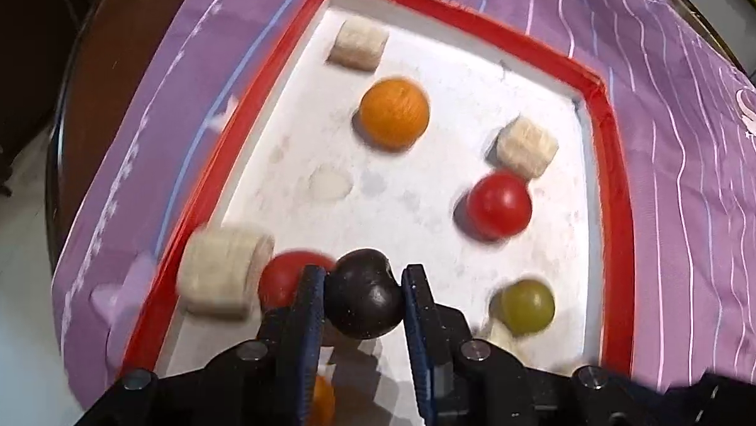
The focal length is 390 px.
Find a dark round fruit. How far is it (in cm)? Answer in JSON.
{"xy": [367, 300], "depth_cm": 10.6}
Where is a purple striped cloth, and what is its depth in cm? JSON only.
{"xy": [680, 129], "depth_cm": 27.5}
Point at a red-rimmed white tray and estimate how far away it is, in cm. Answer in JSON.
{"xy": [613, 193], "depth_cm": 19.4}
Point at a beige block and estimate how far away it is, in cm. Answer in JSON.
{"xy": [527, 147], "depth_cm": 18.8}
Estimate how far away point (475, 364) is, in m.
0.069
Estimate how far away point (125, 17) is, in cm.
24.6
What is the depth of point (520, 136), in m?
0.188
